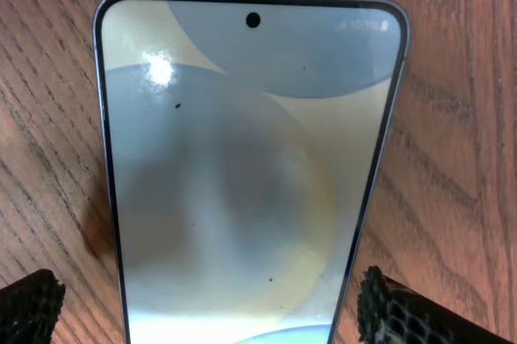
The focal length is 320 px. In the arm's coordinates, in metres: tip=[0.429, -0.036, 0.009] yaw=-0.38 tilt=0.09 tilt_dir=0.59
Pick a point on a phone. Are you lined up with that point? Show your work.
Phone: pixel (241, 176)
Where the gripper would land: (209, 272)
Gap right in the image: about 0.009 m
Gap up in the image: about 0.034 m
Image right, in the arm's axes = (cos(yaw), sin(yaw)) = (cos(-0.38), sin(-0.38)) = (0.929, -0.371)
Image up, in the arm's axes = (-sin(yaw), cos(yaw)) = (0.371, 0.929)
Move = gap right * image right + gap up * image up = 0.009 * (0.929, -0.371) + 0.034 * (0.371, 0.929) = (0.021, 0.028) m
Goal = tip + move = (0.429, -0.036) + (0.021, 0.028) = (0.450, -0.008) m
Distance to move = sqrt(0.021^2 + 0.028^2) = 0.035 m
Lined up (within 0.02 m)? 0.035 >= 0.02, so no
